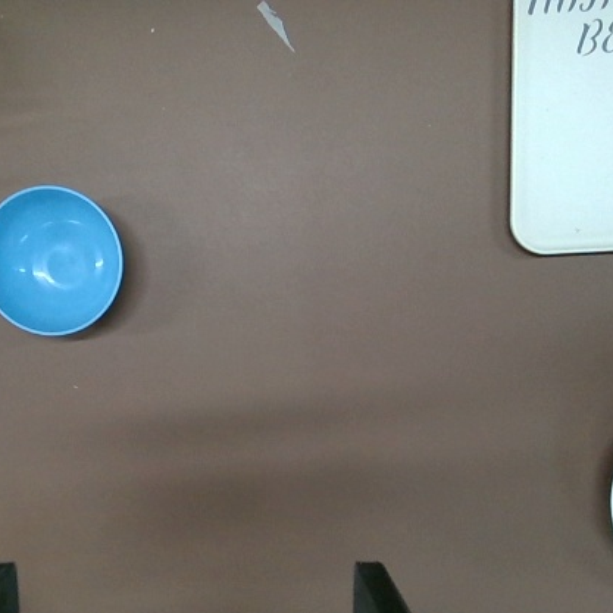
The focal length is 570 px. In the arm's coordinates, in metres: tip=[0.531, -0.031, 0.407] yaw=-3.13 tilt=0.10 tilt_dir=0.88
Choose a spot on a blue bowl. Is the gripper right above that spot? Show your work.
Blue bowl: pixel (50, 257)
Where the gripper would land: (239, 354)
Offset right in the picture ~ -0.182 m
Offset up in the picture ~ 0.099 m
Picture right, in the arm's axes = (cos(yaw), sin(yaw)) = (cos(-3.13), sin(-3.13)) = (-1.000, -0.012)
Picture up, in the arm's axes = (-sin(yaw), cos(yaw)) = (0.012, -1.000)
Move = offset right * picture right + offset up * picture up = -0.182 * (-1.000, -0.012) + 0.099 * (0.012, -1.000) = (0.183, -0.097) m
Target = tip + move = (0.531, -0.031) + (0.183, -0.097) = (0.714, -0.128) m
Length of the move = sqrt(0.183**2 + (-0.097)**2) = 0.207 m
Lined up (within 0.02 m)? 0.207 >= 0.02, so no
